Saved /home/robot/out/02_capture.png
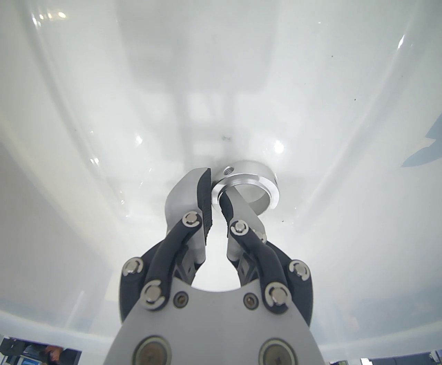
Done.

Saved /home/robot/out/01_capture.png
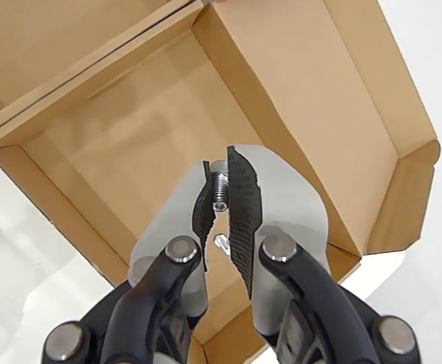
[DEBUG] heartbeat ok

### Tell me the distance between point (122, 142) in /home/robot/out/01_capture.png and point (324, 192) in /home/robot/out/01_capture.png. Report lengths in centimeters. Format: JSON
{"value_cm": 21.4}

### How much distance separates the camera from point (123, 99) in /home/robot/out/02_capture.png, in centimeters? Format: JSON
{"value_cm": 8.6}

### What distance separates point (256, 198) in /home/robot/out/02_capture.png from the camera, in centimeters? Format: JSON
{"value_cm": 13.0}

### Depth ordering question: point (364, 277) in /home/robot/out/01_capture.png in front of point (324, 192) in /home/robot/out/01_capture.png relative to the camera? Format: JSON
{"value": false}

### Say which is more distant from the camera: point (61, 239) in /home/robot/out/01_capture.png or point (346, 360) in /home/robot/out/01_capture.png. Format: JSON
{"value": "point (61, 239) in /home/robot/out/01_capture.png"}

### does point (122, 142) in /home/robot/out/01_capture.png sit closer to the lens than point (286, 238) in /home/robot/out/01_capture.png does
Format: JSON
{"value": false}

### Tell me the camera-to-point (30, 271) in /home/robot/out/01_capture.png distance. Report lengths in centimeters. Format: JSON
{"value_cm": 34.7}

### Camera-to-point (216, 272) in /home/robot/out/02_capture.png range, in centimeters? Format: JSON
{"value_cm": 24.5}

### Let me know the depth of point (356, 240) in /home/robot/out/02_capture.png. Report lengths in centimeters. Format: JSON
{"value_cm": 18.4}

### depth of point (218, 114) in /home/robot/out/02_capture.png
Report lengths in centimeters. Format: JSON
{"value_cm": 9.1}

